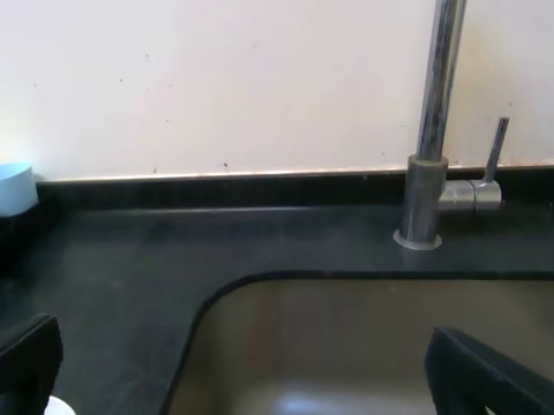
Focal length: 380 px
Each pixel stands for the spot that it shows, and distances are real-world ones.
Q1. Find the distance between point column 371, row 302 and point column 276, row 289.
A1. 3.4 inches

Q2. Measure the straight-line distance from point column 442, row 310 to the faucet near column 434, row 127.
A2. 6.5 inches

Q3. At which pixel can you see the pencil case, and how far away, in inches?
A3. Not in the image

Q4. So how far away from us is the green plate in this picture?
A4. Not in the image

